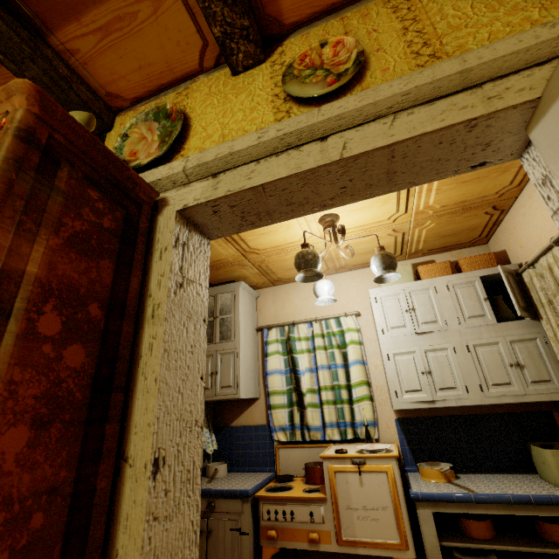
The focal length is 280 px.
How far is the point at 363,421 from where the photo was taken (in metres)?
2.79

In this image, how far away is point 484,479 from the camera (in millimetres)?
2227

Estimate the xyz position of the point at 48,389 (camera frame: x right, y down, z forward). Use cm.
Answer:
(-49, 23, 59)

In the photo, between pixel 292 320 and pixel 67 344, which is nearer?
pixel 67 344

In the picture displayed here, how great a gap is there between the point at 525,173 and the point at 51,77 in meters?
2.95

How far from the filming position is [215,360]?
10.2ft

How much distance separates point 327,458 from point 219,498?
1.03 m

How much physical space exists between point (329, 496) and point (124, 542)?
81.6 inches

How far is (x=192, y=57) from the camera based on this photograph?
4.13 feet

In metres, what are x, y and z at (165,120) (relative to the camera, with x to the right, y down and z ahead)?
(-0.51, -0.72, 1.26)

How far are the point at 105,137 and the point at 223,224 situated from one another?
2.97 ft

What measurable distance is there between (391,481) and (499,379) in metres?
1.17

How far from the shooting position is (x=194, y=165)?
3.21 feet

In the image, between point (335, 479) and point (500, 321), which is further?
point (500, 321)

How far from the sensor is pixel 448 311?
8.34ft

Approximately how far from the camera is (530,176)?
0.83 meters

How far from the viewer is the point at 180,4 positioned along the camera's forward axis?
1095 millimetres

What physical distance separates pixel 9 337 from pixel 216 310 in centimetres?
281

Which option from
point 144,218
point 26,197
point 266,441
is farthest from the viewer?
point 266,441

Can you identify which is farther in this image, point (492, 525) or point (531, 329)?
point (531, 329)

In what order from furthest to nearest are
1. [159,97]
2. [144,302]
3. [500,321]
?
1. [500,321]
2. [159,97]
3. [144,302]

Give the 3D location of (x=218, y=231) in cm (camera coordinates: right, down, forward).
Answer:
(-24, -19, 112)

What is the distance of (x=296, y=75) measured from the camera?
106cm
